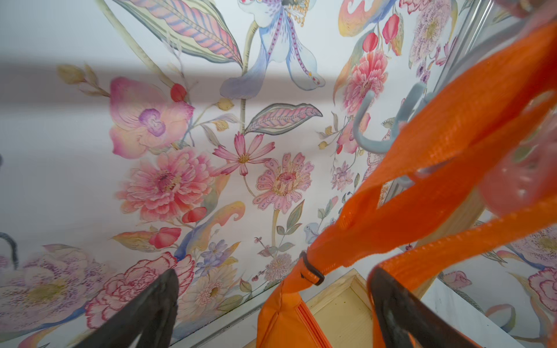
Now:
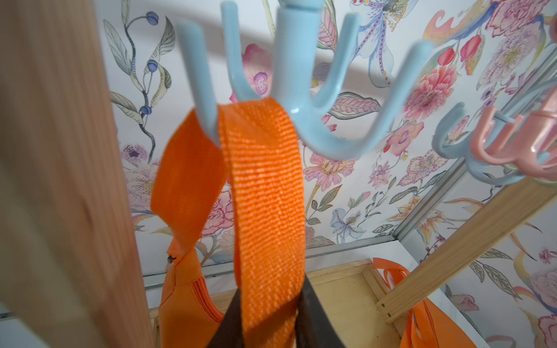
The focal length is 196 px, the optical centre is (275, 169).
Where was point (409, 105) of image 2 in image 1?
[348, 99]
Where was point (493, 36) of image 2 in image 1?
[408, 12]
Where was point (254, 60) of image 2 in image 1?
[130, 97]
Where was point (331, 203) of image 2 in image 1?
[299, 221]
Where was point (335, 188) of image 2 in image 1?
[298, 205]
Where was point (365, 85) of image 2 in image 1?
[292, 92]
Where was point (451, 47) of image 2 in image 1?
[371, 31]
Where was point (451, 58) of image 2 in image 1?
[375, 43]
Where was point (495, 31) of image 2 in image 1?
[410, 7]
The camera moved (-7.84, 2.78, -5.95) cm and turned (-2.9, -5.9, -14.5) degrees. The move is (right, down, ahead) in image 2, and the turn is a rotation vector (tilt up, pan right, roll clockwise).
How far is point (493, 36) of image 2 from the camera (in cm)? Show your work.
In image 1: (408, 12)
Lens distortion: small, but non-square pixels can throw off triangulation
Estimated depth: about 39.5 cm
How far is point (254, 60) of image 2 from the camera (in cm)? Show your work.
In image 1: (130, 97)
Lens distortion: small, but non-square pixels can throw off triangulation
Estimated depth: about 27.1 cm
